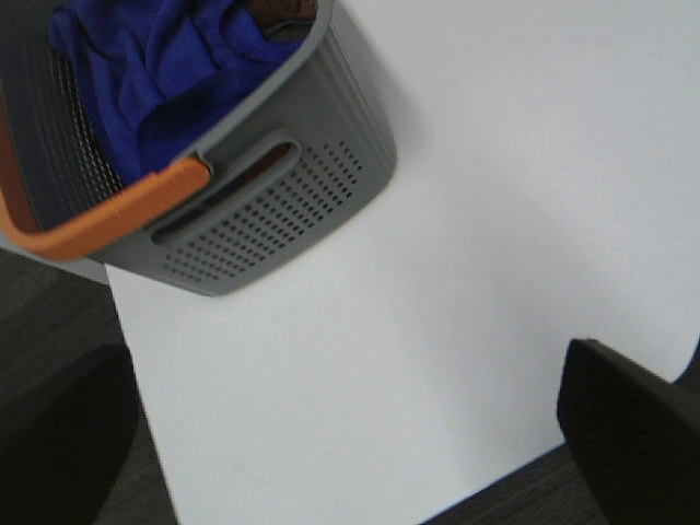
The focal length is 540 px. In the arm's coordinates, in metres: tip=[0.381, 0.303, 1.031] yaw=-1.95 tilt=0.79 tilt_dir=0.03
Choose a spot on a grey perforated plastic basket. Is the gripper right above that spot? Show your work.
Grey perforated plastic basket: pixel (272, 208)
Spot straight below the gripper: (493, 419)
Gap right in the picture ≈ -0.140 m
Gap up in the picture ≈ 0.148 m
Picture right, in the arm's axes = (cos(yaw), sin(yaw)) = (cos(-1.95), sin(-1.95)) = (-0.370, -0.929)
Picture up, in the arm's axes = (-sin(yaw), cos(yaw)) = (0.929, -0.370)
Move = gap right * picture right + gap up * picture up = -0.140 * (-0.370, -0.929) + 0.148 * (0.929, -0.370) = (0.189, 0.075) m
New position = tip + move = (0.381, 0.303) + (0.189, 0.075) = (0.570, 0.378) m
Length of the move = sqrt(0.189^2 + 0.075^2) = 0.203 m
Lined up (within 0.02 m)? 0.203 >= 0.02, so no
